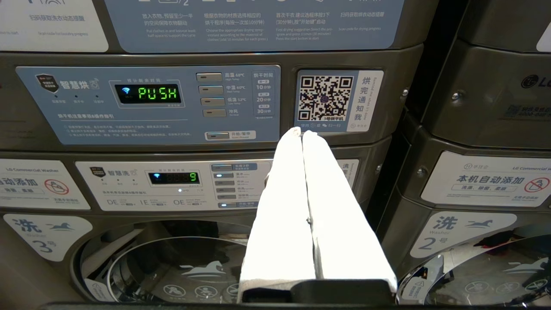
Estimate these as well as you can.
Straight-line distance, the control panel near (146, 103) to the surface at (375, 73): 26.9 centimeters.
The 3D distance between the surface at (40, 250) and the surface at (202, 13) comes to 62.7 centimeters.
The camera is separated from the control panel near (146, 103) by 32.8 centimeters.
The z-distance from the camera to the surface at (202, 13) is 26.7 centimeters.
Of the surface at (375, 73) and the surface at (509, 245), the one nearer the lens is the surface at (375, 73).
